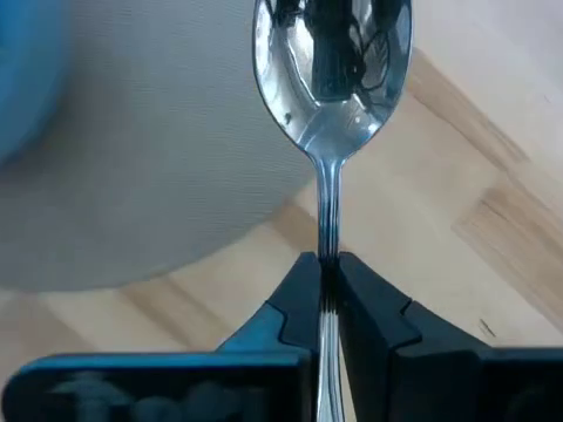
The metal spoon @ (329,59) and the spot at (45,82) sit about 12.5 cm from each other.
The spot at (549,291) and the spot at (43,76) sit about 26.1 cm from each other.
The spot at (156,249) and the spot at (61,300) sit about 6.0 cm from each other.
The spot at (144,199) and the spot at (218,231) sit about 4.2 cm from each other.
